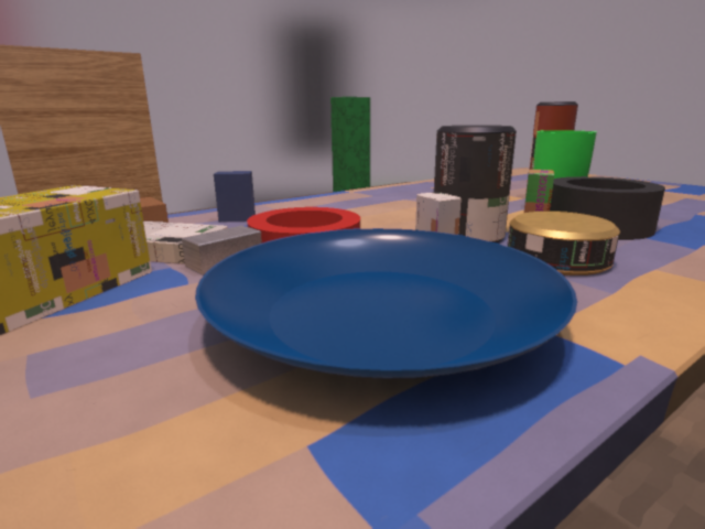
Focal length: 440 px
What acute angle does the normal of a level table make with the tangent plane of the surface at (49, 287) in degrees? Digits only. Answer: 0
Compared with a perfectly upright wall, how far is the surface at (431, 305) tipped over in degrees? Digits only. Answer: 90
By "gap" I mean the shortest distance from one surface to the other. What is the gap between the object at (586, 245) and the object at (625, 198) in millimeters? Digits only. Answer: 52
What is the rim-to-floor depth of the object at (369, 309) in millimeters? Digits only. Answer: 25
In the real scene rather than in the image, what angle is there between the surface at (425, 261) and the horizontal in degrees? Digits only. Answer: 28
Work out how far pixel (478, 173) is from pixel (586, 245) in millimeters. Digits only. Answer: 114
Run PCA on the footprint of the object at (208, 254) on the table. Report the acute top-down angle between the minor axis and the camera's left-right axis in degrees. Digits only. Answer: 45
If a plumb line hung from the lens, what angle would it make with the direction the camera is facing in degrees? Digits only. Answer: 71
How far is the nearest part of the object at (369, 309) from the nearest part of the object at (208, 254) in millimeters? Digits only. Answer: 40
